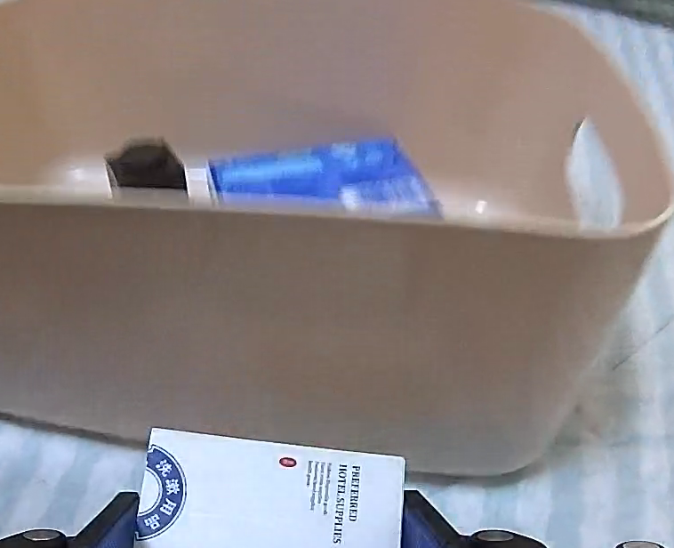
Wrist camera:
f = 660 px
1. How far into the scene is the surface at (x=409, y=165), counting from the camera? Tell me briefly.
Along the camera's viewing axis, the surface at (x=409, y=165) is 313 mm out.
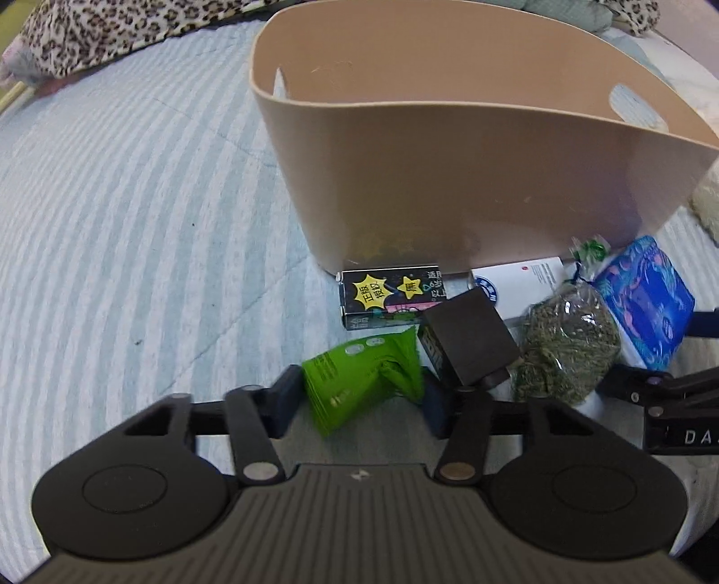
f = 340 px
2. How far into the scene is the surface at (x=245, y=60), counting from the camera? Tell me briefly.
Along the camera's viewing axis, the surface at (x=245, y=60) is 338 mm out.
